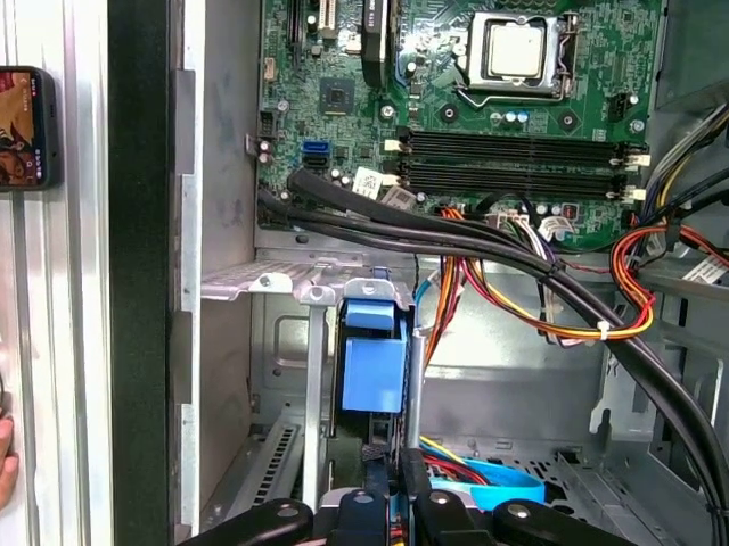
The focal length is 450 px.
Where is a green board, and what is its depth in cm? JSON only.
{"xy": [619, 29], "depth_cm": 27.5}
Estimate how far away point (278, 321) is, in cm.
31.4
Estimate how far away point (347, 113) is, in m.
0.283
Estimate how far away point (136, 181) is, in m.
0.137
